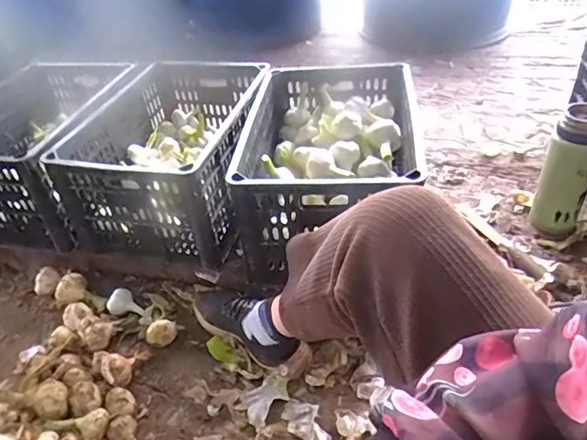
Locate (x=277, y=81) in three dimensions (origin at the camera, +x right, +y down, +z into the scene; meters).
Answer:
(-0.034, -0.286, 0.997)

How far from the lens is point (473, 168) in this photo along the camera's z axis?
3.337ft

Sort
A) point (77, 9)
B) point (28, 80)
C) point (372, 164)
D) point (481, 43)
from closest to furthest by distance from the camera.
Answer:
point (372, 164), point (28, 80), point (481, 43), point (77, 9)

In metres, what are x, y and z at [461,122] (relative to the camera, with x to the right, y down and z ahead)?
(0.386, -0.223, 1.109)

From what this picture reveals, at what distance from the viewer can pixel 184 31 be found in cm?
178.7

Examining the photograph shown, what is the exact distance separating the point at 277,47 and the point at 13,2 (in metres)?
1.063

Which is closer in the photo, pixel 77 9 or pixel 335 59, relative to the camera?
pixel 335 59

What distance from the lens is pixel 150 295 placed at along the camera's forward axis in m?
0.944

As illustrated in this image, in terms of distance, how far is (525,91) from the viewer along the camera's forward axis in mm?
1213

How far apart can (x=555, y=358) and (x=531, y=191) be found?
697mm

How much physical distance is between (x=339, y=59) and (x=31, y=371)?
123.3cm

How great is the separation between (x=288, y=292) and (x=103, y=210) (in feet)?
1.325

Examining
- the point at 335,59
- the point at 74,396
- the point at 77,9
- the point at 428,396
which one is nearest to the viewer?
the point at 428,396

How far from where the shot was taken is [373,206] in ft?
1.670

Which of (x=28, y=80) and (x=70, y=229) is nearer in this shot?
(x=70, y=229)

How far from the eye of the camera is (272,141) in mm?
985

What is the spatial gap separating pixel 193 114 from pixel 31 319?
0.552m

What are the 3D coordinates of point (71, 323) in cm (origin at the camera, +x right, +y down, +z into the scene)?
(-40.7, 19.0, 88.6)

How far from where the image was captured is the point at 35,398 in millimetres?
730

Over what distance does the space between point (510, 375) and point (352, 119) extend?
656mm

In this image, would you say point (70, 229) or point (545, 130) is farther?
point (545, 130)

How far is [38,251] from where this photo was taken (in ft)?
3.206

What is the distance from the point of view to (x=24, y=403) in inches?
28.87
